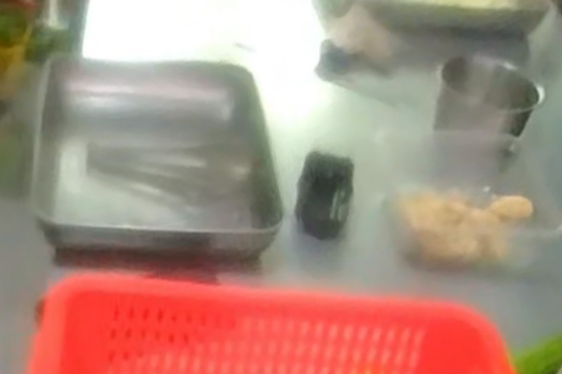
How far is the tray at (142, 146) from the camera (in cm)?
97.6
